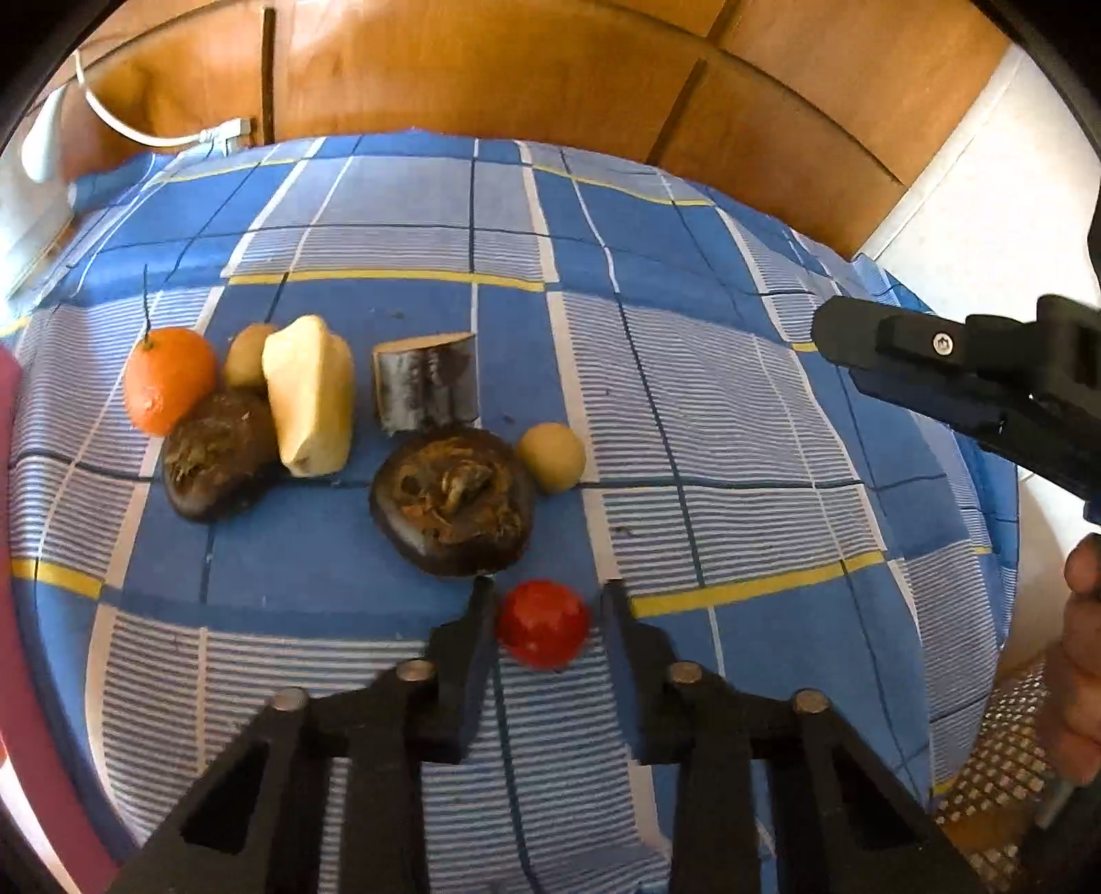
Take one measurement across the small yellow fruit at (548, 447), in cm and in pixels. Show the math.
Real size ≈ 2.4 cm
Edge pixels: (534, 425), (573, 486)
Size in pixels = √((573 - 534)² + (486 - 425)²) = 72 px
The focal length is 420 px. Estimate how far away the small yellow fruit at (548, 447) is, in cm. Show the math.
Distance from the camera = focal length × real size / size in pixels = 420 × 2.4 / 72 = 14.0 cm
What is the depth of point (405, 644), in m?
0.11
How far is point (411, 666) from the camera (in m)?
0.07
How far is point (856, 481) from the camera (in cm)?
20.1
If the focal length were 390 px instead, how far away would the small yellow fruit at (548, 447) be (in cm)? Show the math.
Distance from the camera = focal length × real size / size in pixels = 390 × 2.4 / 72 = 13.0 cm
